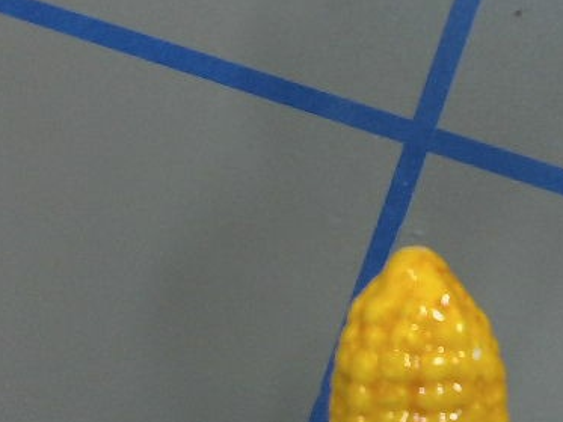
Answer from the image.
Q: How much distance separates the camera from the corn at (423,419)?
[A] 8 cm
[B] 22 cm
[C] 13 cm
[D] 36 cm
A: [C] 13 cm
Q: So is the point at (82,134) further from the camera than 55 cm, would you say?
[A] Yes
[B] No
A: [B] No
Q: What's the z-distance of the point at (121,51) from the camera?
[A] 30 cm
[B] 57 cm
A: [A] 30 cm
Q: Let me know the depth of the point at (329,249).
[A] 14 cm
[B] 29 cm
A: [B] 29 cm
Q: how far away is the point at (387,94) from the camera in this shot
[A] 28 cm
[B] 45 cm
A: [A] 28 cm
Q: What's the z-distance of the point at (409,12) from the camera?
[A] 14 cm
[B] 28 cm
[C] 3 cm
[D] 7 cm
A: [B] 28 cm
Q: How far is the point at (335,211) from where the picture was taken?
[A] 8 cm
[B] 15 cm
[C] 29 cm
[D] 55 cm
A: [C] 29 cm
